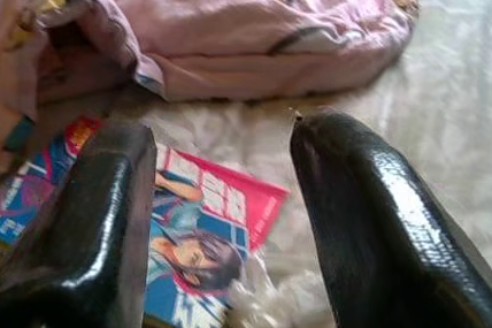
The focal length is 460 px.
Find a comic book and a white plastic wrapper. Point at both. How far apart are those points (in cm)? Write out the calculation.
Comic book: pixel (215, 213), depth ≈ 36.6 cm
White plastic wrapper: pixel (266, 311), depth ≈ 30.2 cm
Difference across the image ≈ 6.6 cm
Depth difference = 36.6 − 30.2 = 6.4 cm
Straight-line distance = √(difference across the image² + depth difference²) = √(6.6² + 6.4²) = 9.2 cm
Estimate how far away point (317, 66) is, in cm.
47.5
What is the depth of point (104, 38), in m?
0.414
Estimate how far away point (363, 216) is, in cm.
6.6
